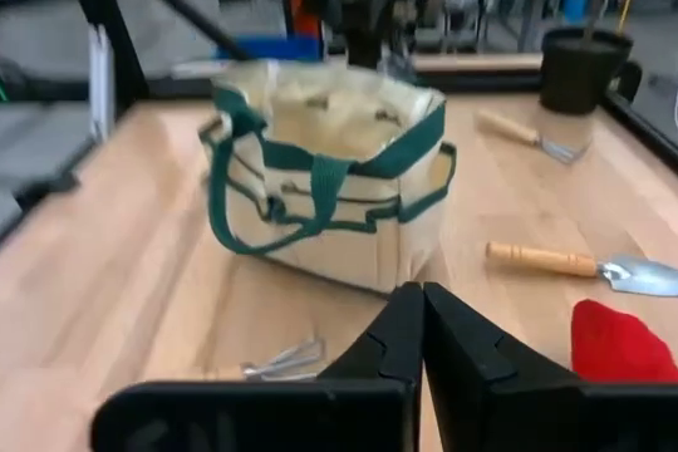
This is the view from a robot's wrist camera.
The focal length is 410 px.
The gloves at (x=622, y=345), relative to the gripper: left side or right side?
Right
How far back from the lens is the gloves at (x=622, y=345)?
About 24.5 cm
wrist camera vertical offset from the tool axis to the gloves at (x=622, y=345)
9.7 cm down
